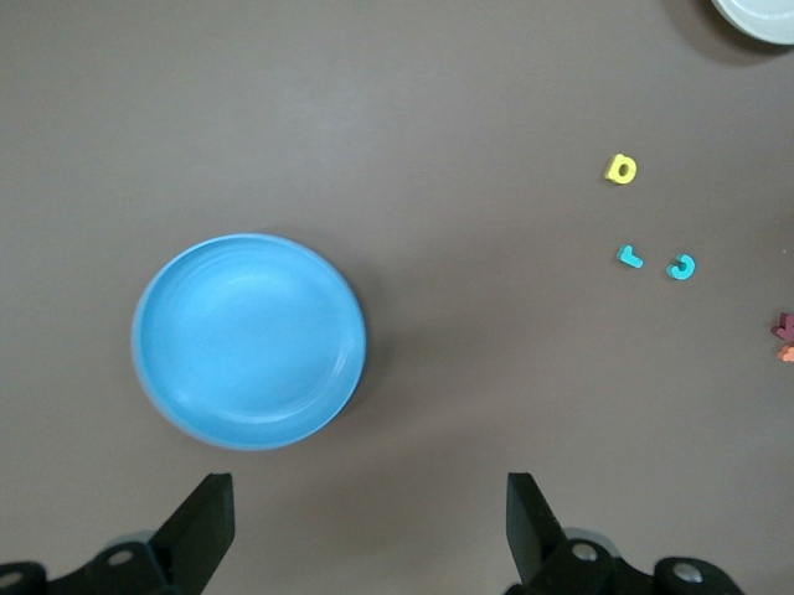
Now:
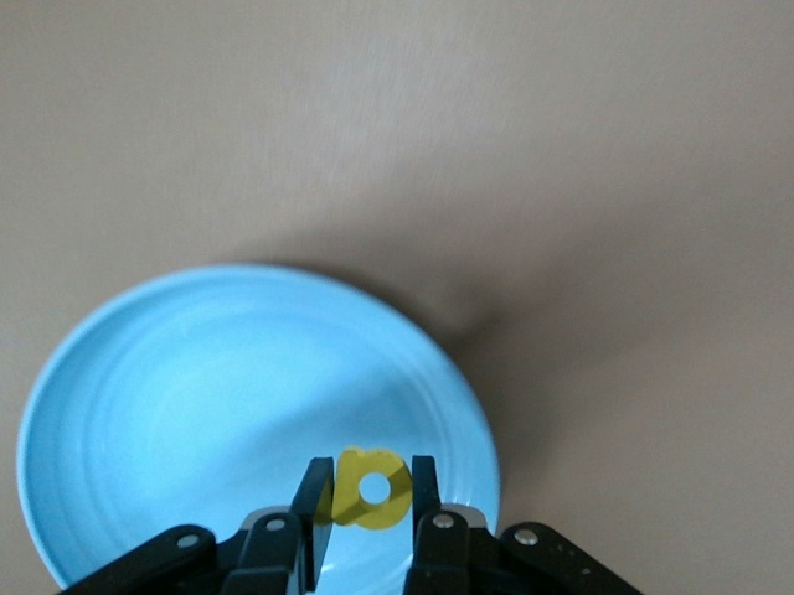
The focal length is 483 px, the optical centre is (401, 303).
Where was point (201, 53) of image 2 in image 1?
[269, 144]
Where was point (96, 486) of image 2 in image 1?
[167, 332]
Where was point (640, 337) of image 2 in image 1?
[438, 306]
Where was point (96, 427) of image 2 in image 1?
[176, 301]
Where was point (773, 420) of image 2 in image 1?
[491, 355]
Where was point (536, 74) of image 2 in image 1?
[409, 185]
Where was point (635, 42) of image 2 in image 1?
[450, 182]
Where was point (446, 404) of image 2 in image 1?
[346, 318]
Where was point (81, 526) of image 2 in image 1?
[155, 350]
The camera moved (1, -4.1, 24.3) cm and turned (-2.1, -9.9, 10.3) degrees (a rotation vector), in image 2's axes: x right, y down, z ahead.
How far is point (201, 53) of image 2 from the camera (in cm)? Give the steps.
In image 1: (269, 144)
Lens distortion: small
Corrected for the turn = (269, 144) rotated by (2.1, 9.9, -10.3) degrees = (327, 149)
Disparity in x = 327 - 201 = 126 px
Pixels from centre = 327 - 401 = -74 px
Depth = (focal length * move right - pixels from centre * move ahead) / disparity = (483 * 1 - (-74) * 24.3) / 126 = (483 - (-1798.2)) / 126 = 2281.2 / 126 = 18.1 cm
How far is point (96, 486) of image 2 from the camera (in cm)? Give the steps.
In image 1: (167, 332)
Lens distortion: small
Corrected for the turn = (167, 332) rotated by (2.1, 9.9, -10.3) degrees = (270, 345)
Disparity in x = 270 - 96 = 174 px
Pixels from centre = 270 - 401 = -131 px
Depth = (focal length * move right - pixels from centre * move ahead) / disparity = (483 * 1 - (-131) * 24.3) / 174 = (483 - (-3183.3)) / 174 = 3666.3 / 174 = 21.1 cm
